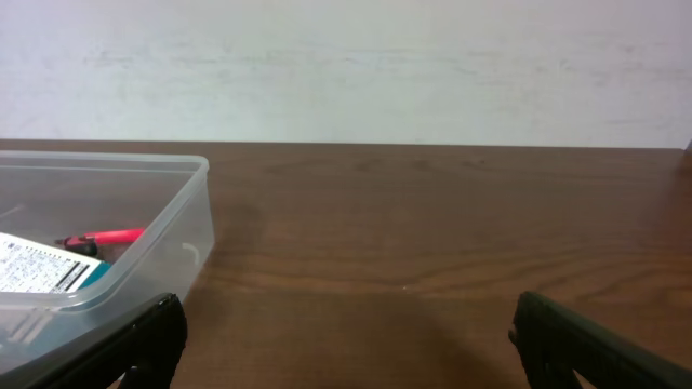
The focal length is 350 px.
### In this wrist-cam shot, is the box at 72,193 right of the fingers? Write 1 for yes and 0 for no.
0

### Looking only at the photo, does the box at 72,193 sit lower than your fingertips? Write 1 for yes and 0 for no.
0

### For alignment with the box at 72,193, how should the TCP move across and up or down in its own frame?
left by 11.5 inches, down by 3.4 inches

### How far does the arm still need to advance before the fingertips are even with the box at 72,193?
10.5 inches

